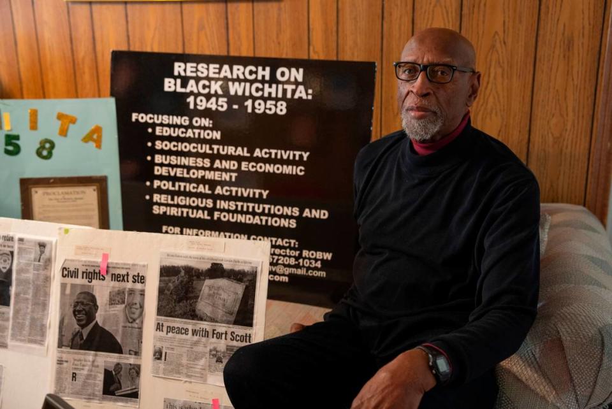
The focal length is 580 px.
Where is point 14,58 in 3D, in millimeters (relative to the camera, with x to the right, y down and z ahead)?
(-1195, -598, 2383)

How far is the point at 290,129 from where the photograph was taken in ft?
6.43

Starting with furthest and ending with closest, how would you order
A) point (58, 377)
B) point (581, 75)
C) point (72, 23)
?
1. point (72, 23)
2. point (581, 75)
3. point (58, 377)

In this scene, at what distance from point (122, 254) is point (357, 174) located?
0.65 meters

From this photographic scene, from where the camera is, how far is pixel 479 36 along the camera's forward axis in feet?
5.91

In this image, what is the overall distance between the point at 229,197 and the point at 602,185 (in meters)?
1.22

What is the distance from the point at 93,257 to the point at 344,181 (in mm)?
845

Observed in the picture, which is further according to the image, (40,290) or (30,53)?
(30,53)

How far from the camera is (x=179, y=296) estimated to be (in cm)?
141

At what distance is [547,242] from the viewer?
4.99ft

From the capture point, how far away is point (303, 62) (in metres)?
1.90

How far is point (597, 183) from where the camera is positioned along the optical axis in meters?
1.79

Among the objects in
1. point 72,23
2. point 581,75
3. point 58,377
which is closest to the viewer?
point 58,377

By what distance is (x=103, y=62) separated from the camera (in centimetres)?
229

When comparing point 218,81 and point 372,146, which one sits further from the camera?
point 218,81

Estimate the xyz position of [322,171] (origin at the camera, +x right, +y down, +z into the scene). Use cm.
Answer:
(5, -11, 195)

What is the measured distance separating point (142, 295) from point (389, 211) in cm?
64

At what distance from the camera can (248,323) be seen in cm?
138

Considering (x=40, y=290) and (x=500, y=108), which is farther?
(x=500, y=108)

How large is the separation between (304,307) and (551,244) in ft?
2.91

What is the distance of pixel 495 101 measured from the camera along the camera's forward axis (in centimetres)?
184

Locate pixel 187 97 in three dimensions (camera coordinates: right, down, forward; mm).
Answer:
(-417, -377, 2047)

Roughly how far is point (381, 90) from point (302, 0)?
41cm
